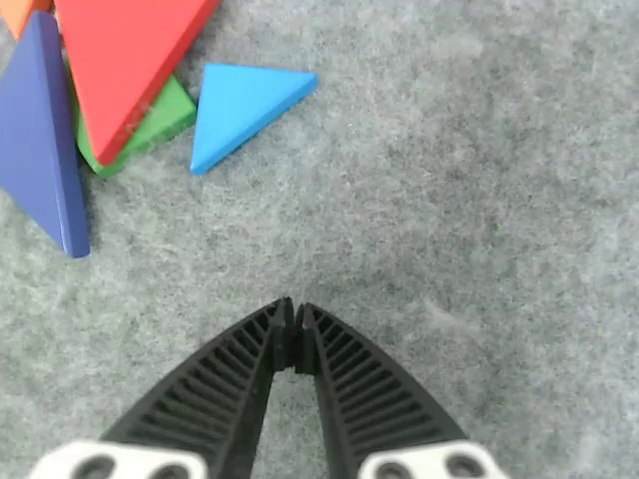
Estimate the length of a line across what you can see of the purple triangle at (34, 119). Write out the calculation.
True size ≈ 5.9 cm
Edges: (23, 28), (48, 235)
Size in pixels = √((48 − 23)² + (235 − 28)²) = 209 px
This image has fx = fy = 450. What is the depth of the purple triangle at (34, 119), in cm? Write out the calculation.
Distance = focal length × true size / size in pixels = 450 × 5.9 / 209 = 12.7 cm
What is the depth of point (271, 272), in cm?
14.3
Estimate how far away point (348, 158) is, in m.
0.148
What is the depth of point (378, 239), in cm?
14.5
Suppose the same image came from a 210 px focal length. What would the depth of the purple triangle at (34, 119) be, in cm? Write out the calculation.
Distance = focal length × true size / size in pixels = 210 × 5.9 / 209 = 5.9 cm
